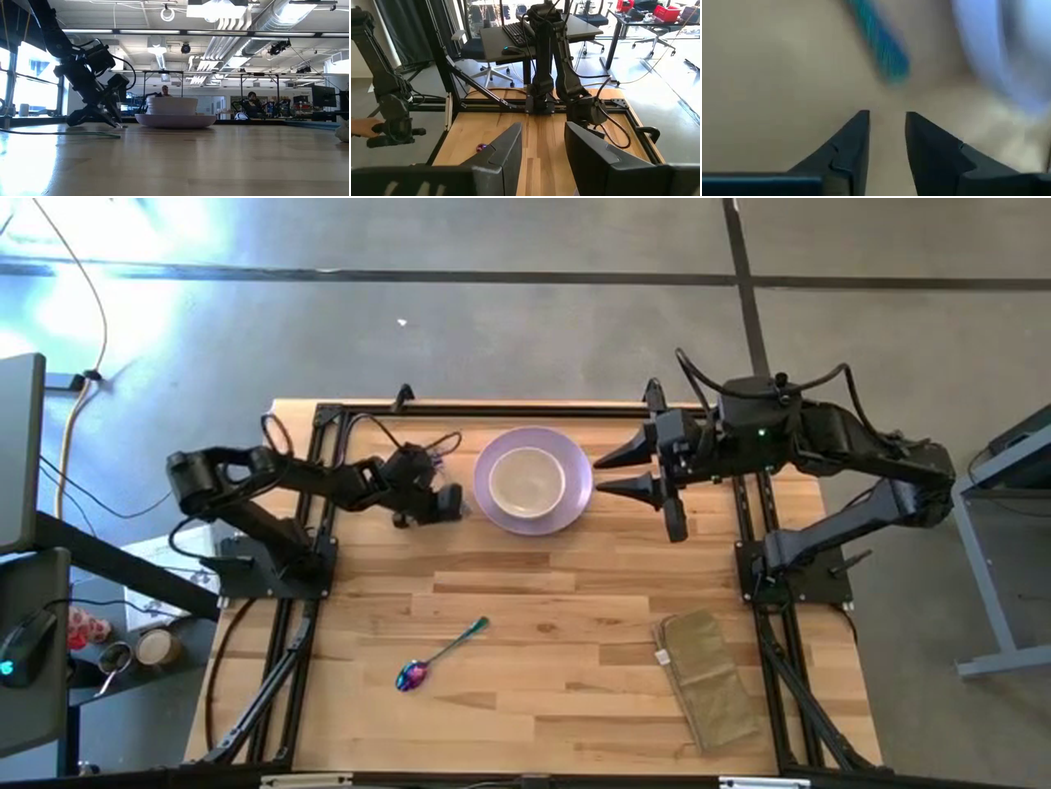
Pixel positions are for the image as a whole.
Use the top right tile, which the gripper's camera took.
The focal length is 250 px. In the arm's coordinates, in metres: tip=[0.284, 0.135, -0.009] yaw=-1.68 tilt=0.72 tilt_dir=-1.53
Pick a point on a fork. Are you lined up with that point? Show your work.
Fork: at (866, 14)
Spot straight below the gripper: (850, 107)
Gap right in the picture ≈ 0.004 m
Gap up in the picture ≈ 0.048 m
Picture right, in the arm's axes = (cos(yaw), sin(yaw)) = (cos(-1.68), sin(-1.68)) = (-0.109, -0.994)
Picture up, in the arm's axes = (-sin(yaw), cos(yaw)) = (0.994, -0.109)
Move = gap right × picture right + gap up × picture up = 0.004 × (-0.109, -0.994) + 0.048 × (0.994, -0.109) = (0.047, -0.009) m
New position = tip + move = (0.284, 0.135) + (0.047, -0.009) = (0.331, 0.126) m
Length of the move = √(0.047² + (-0.009)²) = 0.048 m
Lined up (within 0.02 m)? 0.048 ≥ 0.02, so no
